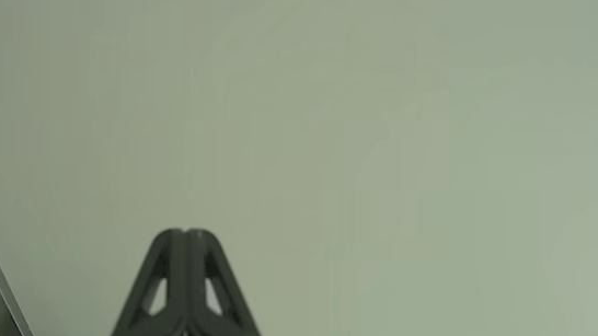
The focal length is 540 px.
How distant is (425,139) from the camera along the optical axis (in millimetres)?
634

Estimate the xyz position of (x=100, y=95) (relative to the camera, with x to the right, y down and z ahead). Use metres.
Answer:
(-0.221, -0.084, 0.582)

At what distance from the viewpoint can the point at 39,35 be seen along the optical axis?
542mm

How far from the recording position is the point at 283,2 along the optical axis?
55.0cm

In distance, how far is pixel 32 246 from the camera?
0.684m

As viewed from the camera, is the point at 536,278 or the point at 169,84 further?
the point at 536,278

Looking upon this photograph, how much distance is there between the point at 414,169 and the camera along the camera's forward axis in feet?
2.142

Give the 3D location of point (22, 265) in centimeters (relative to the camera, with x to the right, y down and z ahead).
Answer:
(-39.1, 13.8, 69.9)

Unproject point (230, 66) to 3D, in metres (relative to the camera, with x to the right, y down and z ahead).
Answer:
(-0.072, -0.108, 0.579)

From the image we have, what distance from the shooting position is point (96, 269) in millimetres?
710

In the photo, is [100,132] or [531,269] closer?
[100,132]

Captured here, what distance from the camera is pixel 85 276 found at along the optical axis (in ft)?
2.348

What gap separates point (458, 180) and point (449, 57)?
0.147m

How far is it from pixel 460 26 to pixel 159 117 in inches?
12.46

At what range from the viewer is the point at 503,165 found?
0.653 m

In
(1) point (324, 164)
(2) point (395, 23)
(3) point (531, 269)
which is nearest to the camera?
(2) point (395, 23)

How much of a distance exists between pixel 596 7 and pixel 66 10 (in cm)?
50.3

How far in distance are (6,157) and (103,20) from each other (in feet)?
0.727

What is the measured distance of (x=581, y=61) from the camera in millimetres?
593

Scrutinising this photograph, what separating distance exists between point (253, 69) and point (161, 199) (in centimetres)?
20.2

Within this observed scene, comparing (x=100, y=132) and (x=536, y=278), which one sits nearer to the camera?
(x=100, y=132)

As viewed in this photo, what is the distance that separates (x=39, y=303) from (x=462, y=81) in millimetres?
633

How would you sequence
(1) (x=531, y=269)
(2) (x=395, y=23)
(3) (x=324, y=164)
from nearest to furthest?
1. (2) (x=395, y=23)
2. (3) (x=324, y=164)
3. (1) (x=531, y=269)
